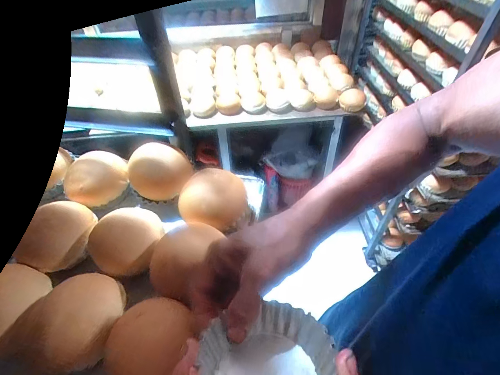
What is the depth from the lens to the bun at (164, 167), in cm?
41.7
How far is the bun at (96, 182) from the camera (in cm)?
41.8
